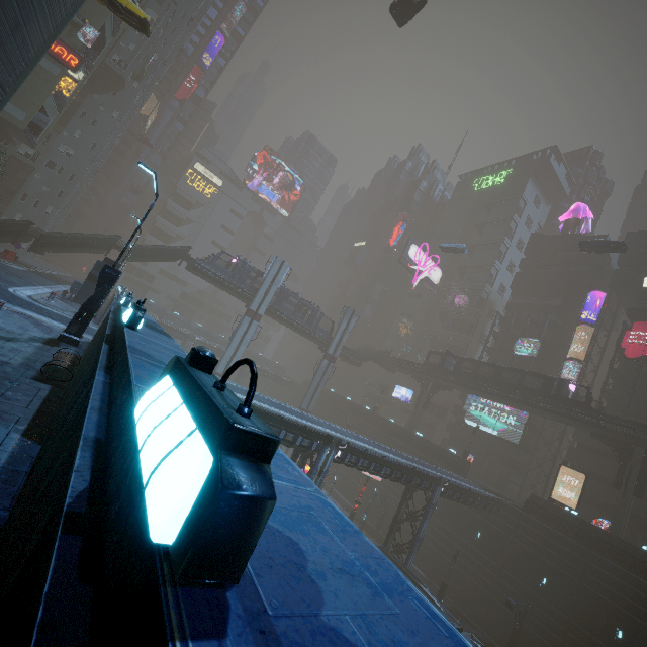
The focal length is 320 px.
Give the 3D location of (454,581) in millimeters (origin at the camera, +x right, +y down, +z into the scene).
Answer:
(14518, 28644, 35875)

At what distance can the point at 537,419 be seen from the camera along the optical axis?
157 feet

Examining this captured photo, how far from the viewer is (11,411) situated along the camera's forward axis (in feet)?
17.4

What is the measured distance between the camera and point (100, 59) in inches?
1569

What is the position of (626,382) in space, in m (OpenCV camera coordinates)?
(37.41, 7.31, 39.97)

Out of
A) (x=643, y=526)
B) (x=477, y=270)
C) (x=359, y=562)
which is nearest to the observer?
(x=359, y=562)

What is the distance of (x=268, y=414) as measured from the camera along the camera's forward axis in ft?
61.9

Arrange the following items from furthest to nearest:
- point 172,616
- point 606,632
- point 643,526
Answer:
1. point 643,526
2. point 606,632
3. point 172,616

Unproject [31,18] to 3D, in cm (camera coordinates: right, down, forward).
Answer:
(-1351, -1412, 1498)

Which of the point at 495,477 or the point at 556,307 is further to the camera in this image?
the point at 556,307

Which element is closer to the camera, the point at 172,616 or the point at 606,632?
the point at 172,616

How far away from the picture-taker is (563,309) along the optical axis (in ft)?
171

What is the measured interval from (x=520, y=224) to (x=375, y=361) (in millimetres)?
47220

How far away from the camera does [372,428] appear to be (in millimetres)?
54062

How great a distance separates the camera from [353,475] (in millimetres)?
52469

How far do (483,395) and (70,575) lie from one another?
5183cm

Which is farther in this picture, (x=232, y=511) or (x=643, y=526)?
(x=643, y=526)

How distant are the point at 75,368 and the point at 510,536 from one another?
42.1 meters

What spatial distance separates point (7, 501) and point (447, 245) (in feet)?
187

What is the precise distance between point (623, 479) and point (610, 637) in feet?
43.8

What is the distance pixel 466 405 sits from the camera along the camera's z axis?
5497cm

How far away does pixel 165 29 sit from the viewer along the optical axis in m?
52.2

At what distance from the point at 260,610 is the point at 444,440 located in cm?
6125
